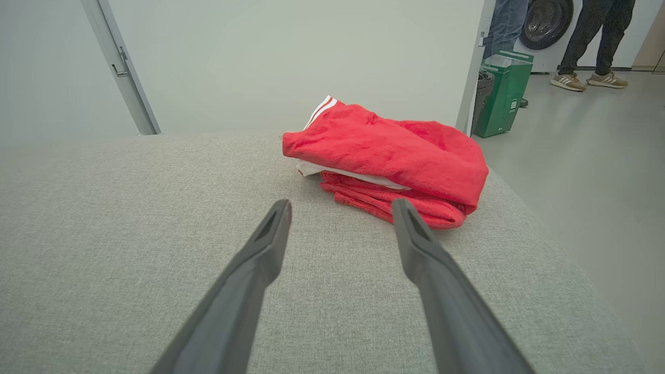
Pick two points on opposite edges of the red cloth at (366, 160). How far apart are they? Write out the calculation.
True span ≈ 19.7 cm
Endpoints: (283, 142), (482, 187)
Span in pixels = √((482 − 283)² + (187 − 142)²) = 204 px
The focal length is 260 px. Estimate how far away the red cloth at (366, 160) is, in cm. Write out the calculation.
Depth = focal length × true span ÷ span in pixels = 260 × 19.7 ÷ 204 = 25.1 cm
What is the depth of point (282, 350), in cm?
17.6
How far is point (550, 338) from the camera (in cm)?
17.7
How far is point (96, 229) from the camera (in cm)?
25.5
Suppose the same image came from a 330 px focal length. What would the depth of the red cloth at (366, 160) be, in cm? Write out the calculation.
Depth = focal length × true span ÷ span in pixels = 330 × 19.7 ÷ 204 = 31.9 cm
